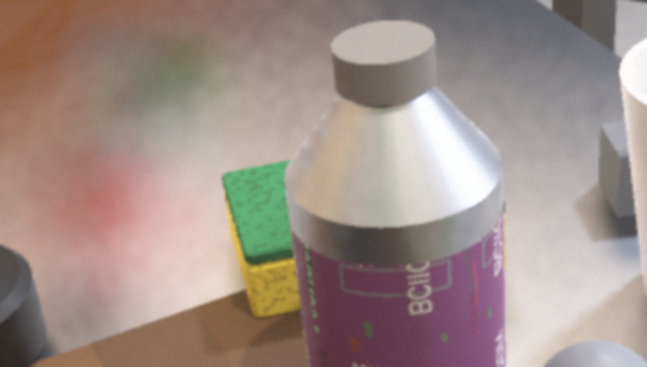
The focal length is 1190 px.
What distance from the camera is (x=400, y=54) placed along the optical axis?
348 mm

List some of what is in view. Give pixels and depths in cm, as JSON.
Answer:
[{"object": "bottle", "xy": [400, 260], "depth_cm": 35.6}]

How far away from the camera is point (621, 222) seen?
1.696 feet

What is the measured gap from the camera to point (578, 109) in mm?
604

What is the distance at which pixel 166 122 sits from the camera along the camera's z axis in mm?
638

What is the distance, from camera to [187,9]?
771 mm

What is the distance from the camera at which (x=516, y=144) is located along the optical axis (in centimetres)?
58.1

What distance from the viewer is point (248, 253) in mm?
463
